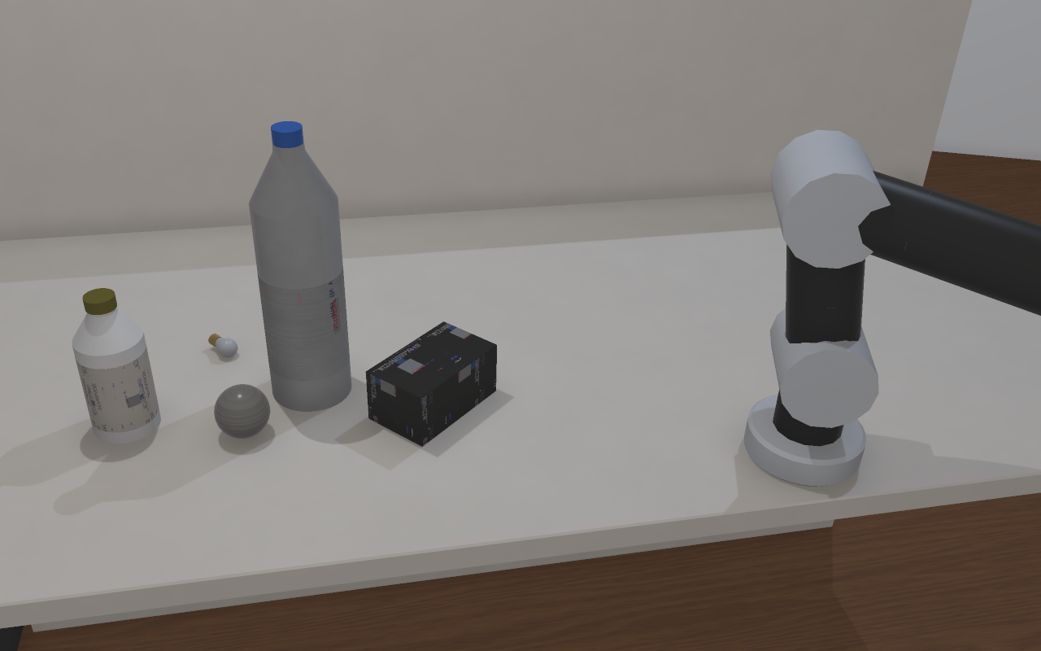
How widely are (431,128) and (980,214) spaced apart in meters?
0.820

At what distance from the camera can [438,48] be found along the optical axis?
139.1 cm

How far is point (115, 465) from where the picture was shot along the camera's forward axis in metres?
1.019

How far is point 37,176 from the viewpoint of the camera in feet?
4.502

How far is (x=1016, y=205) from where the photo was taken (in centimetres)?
346.0

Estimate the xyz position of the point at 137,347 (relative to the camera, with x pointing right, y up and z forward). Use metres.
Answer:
(-0.384, -0.022, 1.011)

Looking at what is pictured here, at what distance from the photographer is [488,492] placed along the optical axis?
100.1cm

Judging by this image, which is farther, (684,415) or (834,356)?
(684,415)

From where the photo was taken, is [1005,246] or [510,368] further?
[510,368]

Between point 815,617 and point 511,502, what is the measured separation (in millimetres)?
1121

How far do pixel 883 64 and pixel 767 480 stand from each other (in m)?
0.819

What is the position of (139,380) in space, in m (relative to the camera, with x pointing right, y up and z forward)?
(-0.387, -0.056, 1.025)

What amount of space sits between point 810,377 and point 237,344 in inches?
26.14

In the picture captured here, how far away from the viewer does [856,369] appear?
95.2cm

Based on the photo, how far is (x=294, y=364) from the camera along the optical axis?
3.510 ft

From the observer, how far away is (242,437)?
3.421ft
